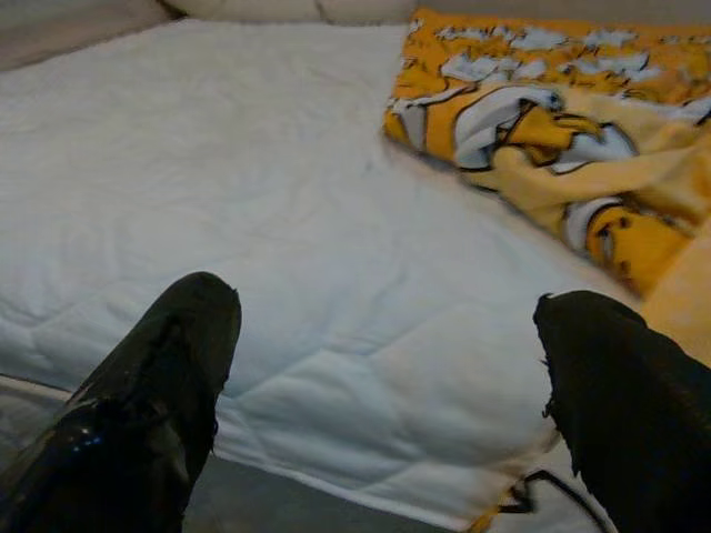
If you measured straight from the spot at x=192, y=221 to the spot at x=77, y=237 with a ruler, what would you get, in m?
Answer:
around 0.106 m
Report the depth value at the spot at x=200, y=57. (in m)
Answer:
around 0.901 m
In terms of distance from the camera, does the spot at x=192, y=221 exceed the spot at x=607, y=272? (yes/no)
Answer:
yes
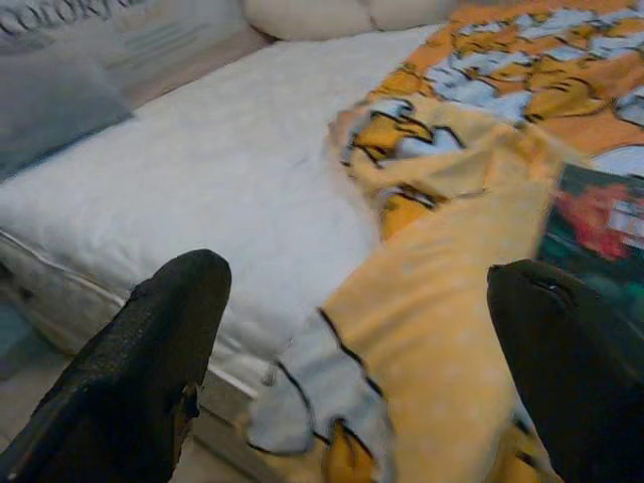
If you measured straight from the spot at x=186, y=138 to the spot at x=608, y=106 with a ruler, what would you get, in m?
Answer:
around 0.764 m
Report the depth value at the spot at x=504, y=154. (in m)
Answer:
around 0.432 m
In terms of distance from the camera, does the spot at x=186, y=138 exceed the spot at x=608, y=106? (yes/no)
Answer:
yes
